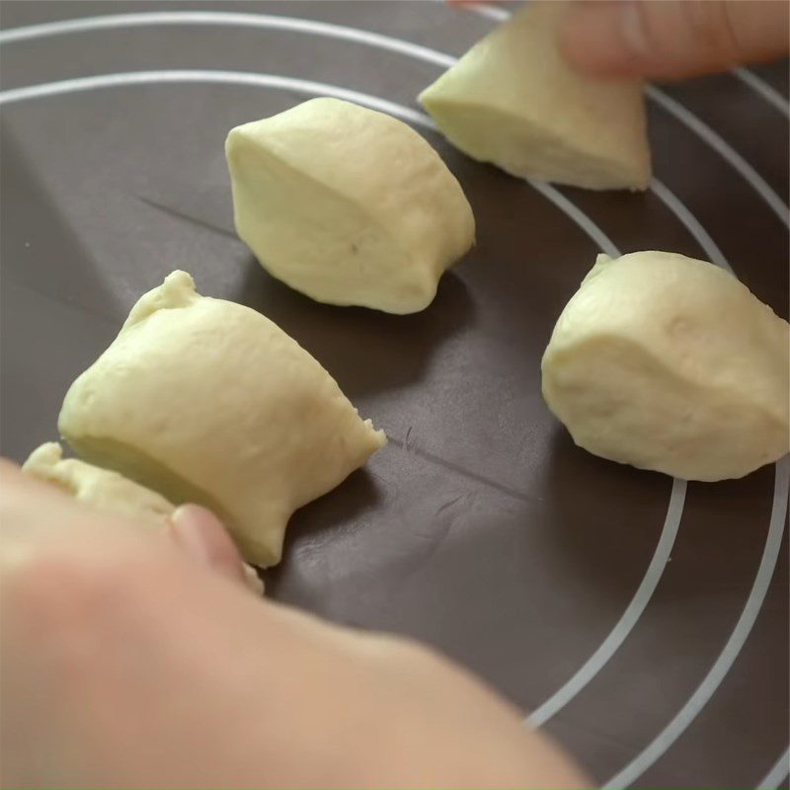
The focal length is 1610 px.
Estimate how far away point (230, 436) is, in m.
0.308
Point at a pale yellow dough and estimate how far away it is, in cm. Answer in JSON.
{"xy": [215, 414], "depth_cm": 30.7}
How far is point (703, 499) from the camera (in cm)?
33.2
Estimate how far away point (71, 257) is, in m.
0.365
